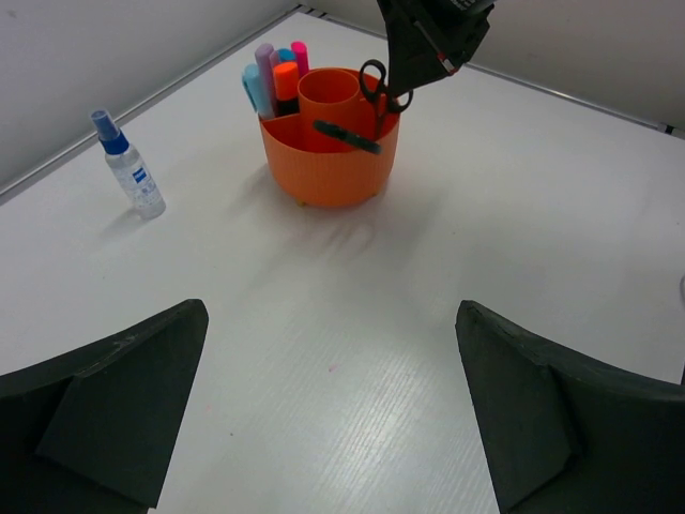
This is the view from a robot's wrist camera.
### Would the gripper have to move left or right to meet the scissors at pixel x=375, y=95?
Right

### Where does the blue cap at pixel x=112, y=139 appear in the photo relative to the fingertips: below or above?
Above

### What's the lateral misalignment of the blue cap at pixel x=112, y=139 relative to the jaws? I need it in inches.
8.4 in left

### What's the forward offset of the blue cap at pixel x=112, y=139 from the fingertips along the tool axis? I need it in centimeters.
Around 25.4 cm

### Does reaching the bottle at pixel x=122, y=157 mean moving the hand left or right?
Left

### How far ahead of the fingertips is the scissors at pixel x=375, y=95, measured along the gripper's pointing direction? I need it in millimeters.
Around 296 mm

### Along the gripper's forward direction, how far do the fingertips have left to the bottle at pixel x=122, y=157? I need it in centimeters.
Around 25.3 cm

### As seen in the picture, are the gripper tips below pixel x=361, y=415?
No

